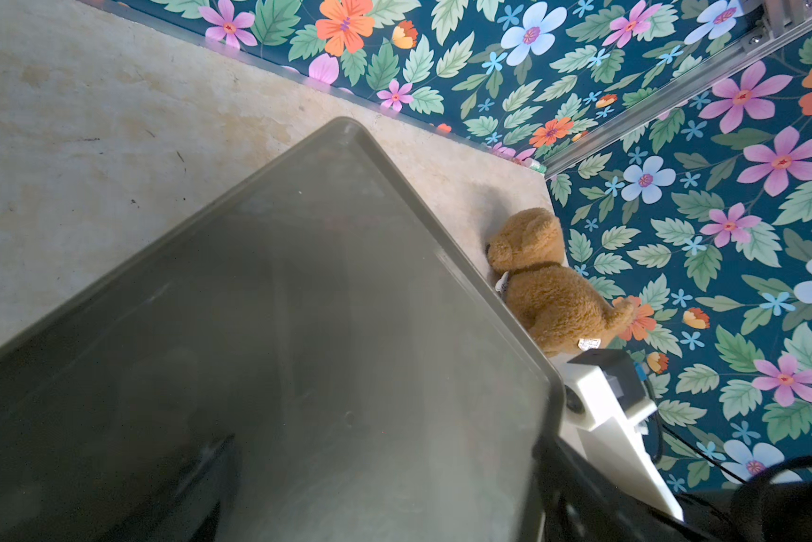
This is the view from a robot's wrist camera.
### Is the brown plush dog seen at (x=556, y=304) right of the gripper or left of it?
right

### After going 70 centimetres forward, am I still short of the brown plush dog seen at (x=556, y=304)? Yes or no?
no

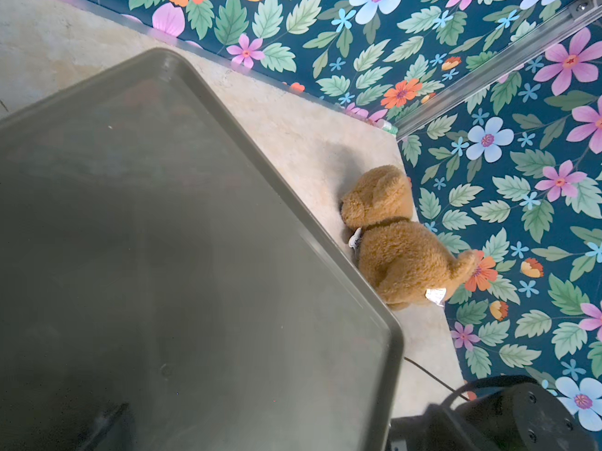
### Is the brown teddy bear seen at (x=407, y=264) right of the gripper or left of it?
right

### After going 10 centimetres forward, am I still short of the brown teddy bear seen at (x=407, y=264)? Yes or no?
yes

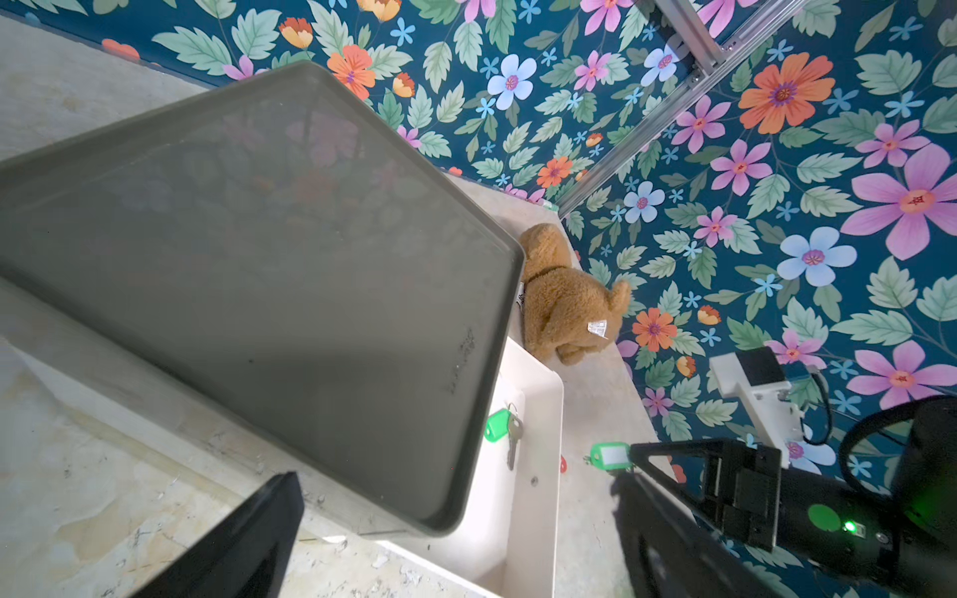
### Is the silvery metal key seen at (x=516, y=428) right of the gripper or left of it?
right

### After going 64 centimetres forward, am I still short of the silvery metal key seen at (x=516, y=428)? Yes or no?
no

